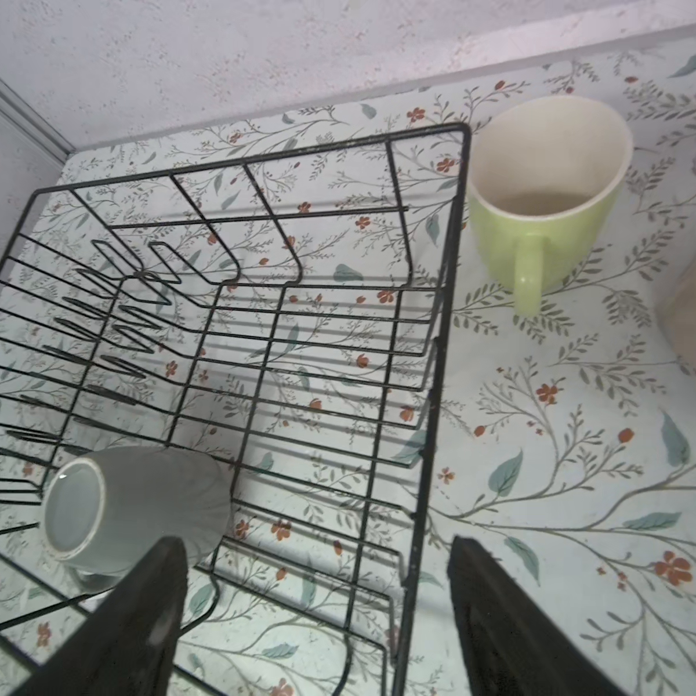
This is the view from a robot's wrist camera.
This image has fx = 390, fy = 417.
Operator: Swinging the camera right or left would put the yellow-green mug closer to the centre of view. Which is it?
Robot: right
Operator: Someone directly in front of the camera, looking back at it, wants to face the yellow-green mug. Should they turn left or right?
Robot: left
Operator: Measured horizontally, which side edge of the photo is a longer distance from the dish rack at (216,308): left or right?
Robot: right
